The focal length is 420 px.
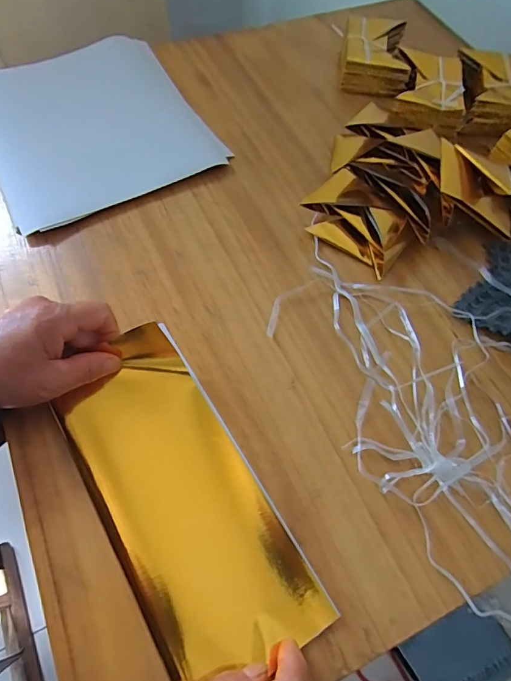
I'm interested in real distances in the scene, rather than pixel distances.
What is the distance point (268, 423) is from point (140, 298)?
0.514 feet

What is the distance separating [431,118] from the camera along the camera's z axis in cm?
46.9

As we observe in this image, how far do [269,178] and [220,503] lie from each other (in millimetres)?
335

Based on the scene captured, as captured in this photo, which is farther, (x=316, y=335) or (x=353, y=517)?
(x=316, y=335)

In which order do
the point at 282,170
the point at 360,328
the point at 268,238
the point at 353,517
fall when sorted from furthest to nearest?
the point at 282,170 > the point at 268,238 > the point at 360,328 > the point at 353,517

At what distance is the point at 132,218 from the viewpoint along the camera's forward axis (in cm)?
41.2

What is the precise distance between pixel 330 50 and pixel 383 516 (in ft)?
1.870

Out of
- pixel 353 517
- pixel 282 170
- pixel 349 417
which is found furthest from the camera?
pixel 282 170

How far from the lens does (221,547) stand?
11.26 inches

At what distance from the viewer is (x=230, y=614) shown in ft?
0.868

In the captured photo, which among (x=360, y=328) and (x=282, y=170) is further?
(x=282, y=170)

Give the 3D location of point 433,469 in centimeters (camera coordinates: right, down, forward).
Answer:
(12.7, 9.1, 30.1)

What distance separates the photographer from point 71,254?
392mm

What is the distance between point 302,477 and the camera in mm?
310

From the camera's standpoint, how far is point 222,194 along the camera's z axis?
438 millimetres

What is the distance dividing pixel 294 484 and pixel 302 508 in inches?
0.64

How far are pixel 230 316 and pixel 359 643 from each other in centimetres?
25.0

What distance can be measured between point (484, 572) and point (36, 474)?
1.048 ft

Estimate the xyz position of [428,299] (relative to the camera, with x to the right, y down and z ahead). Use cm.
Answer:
(15.6, -3.7, 38.3)

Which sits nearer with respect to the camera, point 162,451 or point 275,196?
point 162,451

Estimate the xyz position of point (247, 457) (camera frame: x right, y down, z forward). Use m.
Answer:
(-0.006, 0.087, 0.314)

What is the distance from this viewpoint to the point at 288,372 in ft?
1.142

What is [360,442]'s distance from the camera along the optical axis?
12.63 inches
